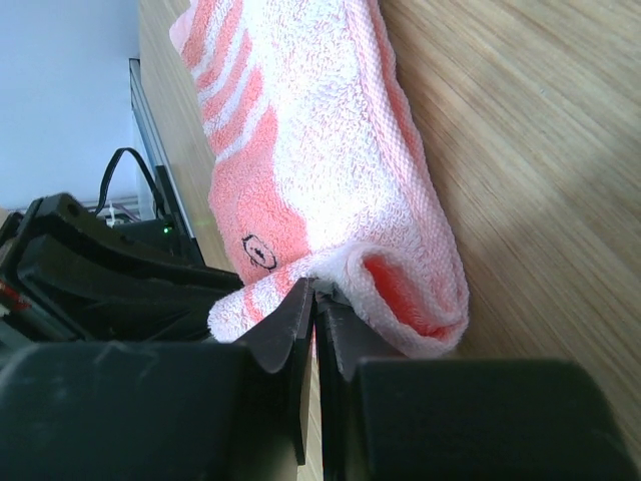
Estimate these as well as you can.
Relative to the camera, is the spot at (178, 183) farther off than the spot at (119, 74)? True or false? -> false
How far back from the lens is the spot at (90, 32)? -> approximately 51.4 cm
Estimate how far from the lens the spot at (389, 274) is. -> approximately 11.0 cm
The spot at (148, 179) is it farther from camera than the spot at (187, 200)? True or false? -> true
